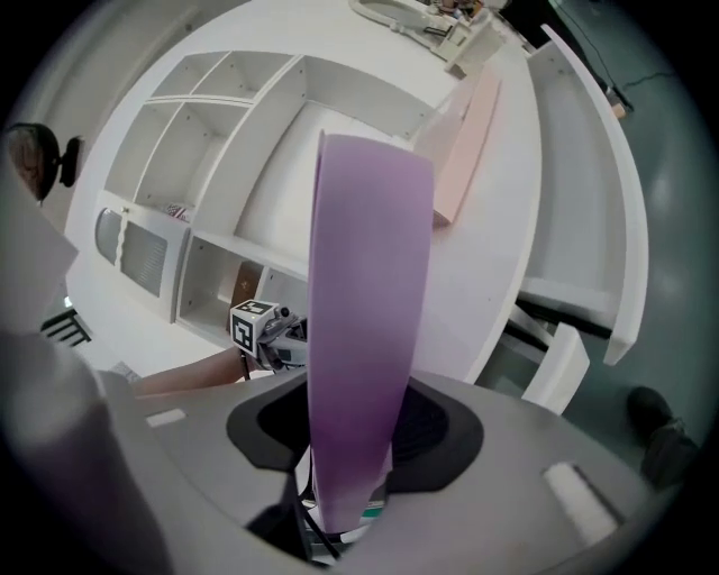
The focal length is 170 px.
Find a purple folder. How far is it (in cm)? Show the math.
Position in the image: (365, 338)
Endpoints: (308, 330), (415, 338)
Size in pixels = √((415 − 308)² + (338 − 330)²) = 107 px
Actual size ≈ 4.7 cm
Depth = focal length × actual size / size in pixels = 170 × 4.7 / 107 = 7.5 cm
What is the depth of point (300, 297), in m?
0.695
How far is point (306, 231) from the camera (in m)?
0.657
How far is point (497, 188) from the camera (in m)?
0.133
